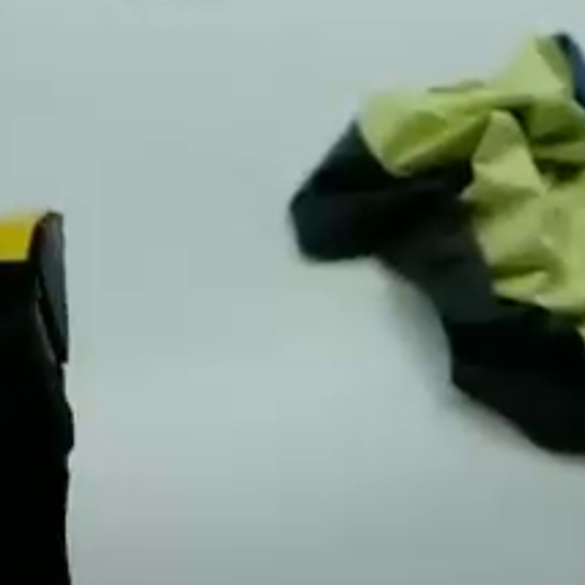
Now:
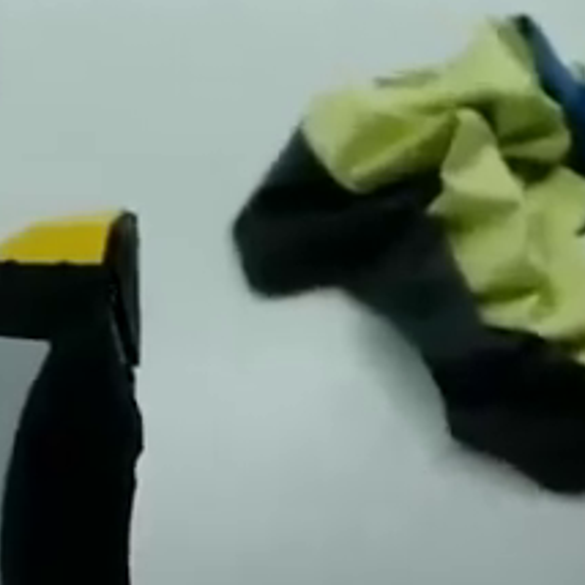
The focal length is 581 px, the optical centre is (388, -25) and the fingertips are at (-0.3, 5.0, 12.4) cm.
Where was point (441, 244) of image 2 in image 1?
[465, 225]
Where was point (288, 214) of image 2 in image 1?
[340, 193]
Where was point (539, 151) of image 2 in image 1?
[568, 154]
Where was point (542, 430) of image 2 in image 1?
[544, 396]
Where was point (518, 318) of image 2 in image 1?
[524, 291]
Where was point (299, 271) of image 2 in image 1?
[345, 242]
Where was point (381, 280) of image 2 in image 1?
[412, 252]
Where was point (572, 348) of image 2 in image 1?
[574, 321]
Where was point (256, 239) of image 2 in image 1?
[311, 213]
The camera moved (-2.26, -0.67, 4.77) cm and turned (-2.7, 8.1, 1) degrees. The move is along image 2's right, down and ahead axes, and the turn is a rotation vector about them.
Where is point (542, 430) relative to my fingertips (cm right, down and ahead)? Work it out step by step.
Match in image 1: (544, 396)
Lens distortion: too large to triangulate
Estimated depth ≈ 18.0 cm
Right of the camera ≈ 6.4 cm
Down from the camera ≈ 19.0 cm
From the fingertips = (right, down, depth) − fingertips = (6.4, 19.0, 18.0) − (-0.3, 5.0, 12.4) = (6.7, 14.0, 5.6) cm
Would the fingertips close on that exact spot? no
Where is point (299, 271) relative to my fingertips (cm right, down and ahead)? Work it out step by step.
Match in image 1: (345, 242)
Lens distortion: too large to triangulate
Estimated depth ≈ 25.1 cm
Right of the camera ≈ -4.3 cm
Down from the camera ≈ 14.3 cm
From the fingertips = (right, down, depth) − fingertips = (-4.3, 14.3, 25.1) − (-0.3, 5.0, 12.4) = (-4.0, 9.3, 12.7) cm
Would the fingertips close on that exact spot? no
